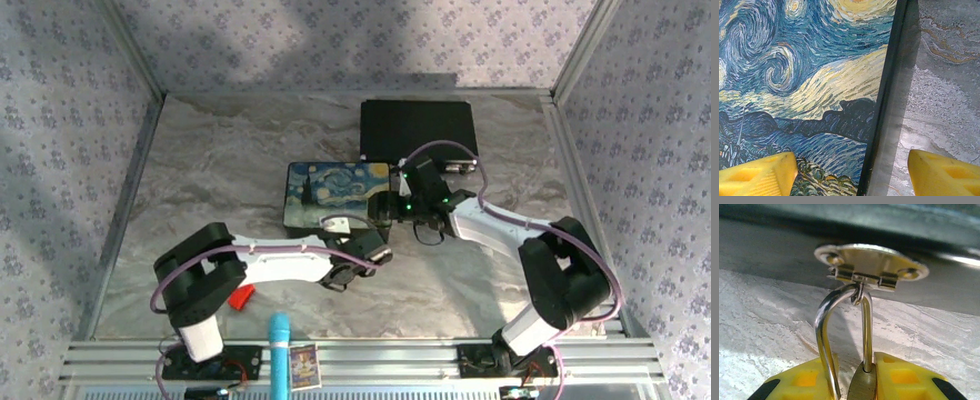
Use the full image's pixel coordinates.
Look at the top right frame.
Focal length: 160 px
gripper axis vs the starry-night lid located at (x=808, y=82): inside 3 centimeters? No.
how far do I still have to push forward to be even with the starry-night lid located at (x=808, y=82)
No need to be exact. 3 centimeters.
